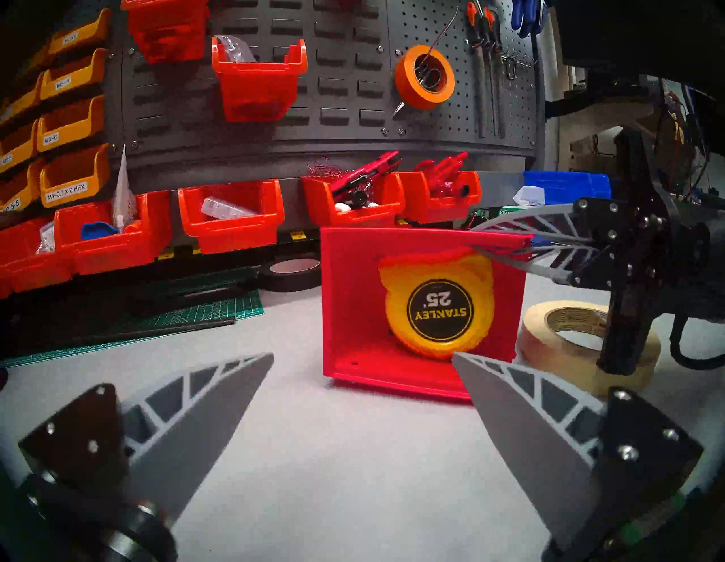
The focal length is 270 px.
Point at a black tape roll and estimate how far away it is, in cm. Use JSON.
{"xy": [290, 274], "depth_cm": 39.3}
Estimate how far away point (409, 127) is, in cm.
52.1
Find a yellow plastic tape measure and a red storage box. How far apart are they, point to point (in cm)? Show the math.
Yellow plastic tape measure: pixel (439, 299), depth ≈ 18.9 cm
Red storage box: pixel (242, 233), depth ≈ 28.8 cm
Offset across the image ≈ 19.3 cm
Depth offset = 28.8 - 18.9 = 9.9 cm
Total distance = sqrt(offset across the image^2 + depth offset^2) = sqrt(19.3^2 + 9.9^2) = 21.7 cm
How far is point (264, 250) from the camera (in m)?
0.536
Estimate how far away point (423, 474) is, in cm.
13.2
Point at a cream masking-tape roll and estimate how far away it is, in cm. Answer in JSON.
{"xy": [547, 352], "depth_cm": 18.9}
